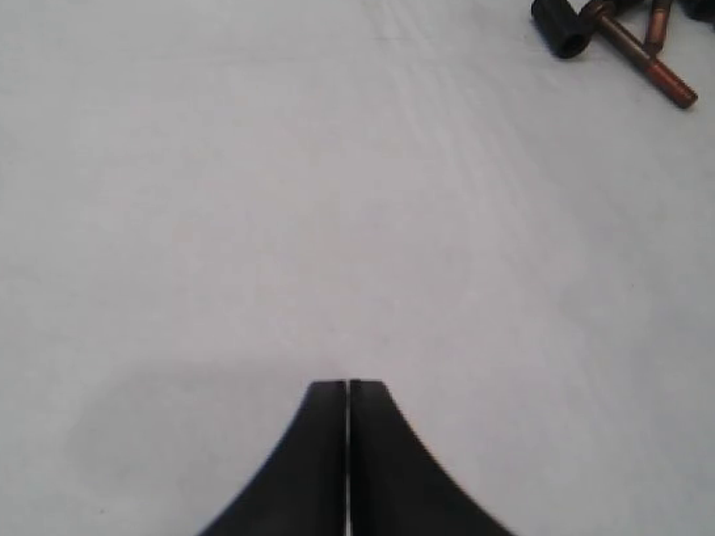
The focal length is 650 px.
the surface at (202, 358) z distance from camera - 22.0 centimetres.
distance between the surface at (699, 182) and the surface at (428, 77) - 13.2 centimetres.
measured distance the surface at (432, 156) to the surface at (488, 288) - 6.8 centimetres.
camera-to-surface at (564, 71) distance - 32.7 centimetres.
